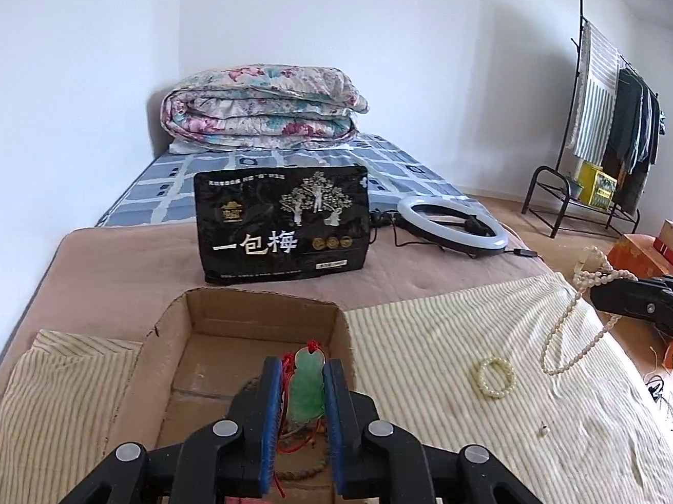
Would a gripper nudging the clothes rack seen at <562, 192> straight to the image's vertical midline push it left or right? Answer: left
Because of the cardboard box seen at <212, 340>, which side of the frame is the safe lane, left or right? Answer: right
